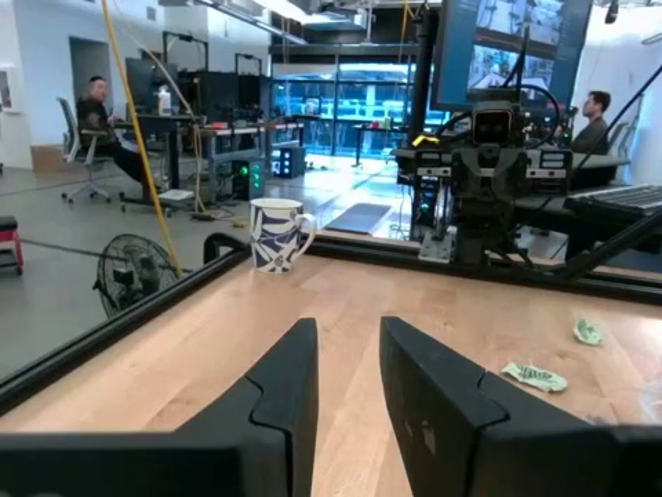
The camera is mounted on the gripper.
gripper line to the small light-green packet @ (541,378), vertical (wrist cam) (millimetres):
209 down
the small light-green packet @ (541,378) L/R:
right
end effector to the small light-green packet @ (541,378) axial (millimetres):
271
